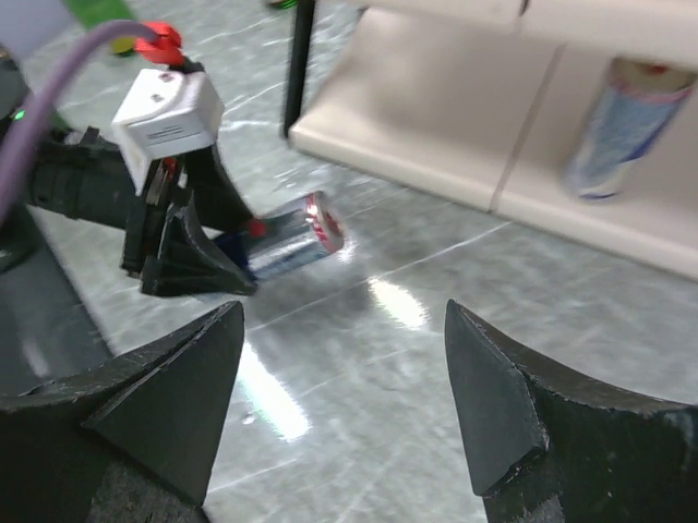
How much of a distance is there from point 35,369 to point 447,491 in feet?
1.413

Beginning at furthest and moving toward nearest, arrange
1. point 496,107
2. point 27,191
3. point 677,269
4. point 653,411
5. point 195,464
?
point 496,107 > point 677,269 > point 27,191 > point 195,464 > point 653,411

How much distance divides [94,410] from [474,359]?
0.267 feet

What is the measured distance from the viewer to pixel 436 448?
1.149 ft

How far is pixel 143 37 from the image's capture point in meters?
0.215

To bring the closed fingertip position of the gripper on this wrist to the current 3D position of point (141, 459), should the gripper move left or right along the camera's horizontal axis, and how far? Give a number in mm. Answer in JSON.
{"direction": "left", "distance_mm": 36}

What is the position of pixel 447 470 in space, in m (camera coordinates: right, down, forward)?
(0.073, 0.170, 0.343)

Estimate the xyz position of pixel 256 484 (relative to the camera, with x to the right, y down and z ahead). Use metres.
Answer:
(-0.087, 0.194, 0.367)

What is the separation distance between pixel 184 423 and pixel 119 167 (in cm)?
22.5

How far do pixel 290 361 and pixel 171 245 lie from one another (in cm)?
16.8

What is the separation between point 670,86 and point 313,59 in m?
0.403

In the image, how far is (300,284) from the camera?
0.428 meters

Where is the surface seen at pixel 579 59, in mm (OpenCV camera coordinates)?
(226, -204, 432)

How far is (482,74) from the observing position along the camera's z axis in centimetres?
44.9

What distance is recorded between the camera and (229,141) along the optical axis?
0.517 meters

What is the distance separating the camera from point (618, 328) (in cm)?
35.6

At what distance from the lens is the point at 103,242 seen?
49.9 cm

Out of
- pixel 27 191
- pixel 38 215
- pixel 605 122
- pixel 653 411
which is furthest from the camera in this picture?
pixel 38 215

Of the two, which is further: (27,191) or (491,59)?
(491,59)

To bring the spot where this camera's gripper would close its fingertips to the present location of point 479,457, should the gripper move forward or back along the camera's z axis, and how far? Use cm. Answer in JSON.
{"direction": "back", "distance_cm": 4.6}

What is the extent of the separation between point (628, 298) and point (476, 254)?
0.435 ft

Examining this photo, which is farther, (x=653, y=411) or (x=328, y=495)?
(x=328, y=495)

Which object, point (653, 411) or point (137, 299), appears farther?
point (137, 299)

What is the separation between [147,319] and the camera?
448mm

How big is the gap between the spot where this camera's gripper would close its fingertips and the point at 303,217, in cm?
18.4

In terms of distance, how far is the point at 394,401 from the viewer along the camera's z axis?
0.370 m

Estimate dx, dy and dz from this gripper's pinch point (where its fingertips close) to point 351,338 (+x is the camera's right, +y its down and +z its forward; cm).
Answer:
(0.0, 5.5, 24.9)
